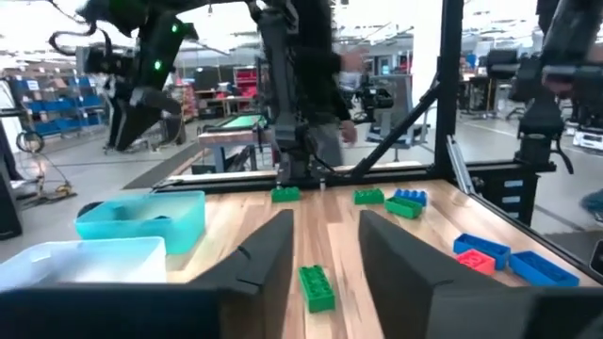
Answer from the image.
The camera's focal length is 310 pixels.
**Question:** I need the width of the green block at (318,295). I need it in centimeters. Round it.
**Answer:** about 3 cm

**Question:** what is distance of the green block at (318,295) to the camera
I need it in centimeters. Round it.
**Answer:** about 35 cm

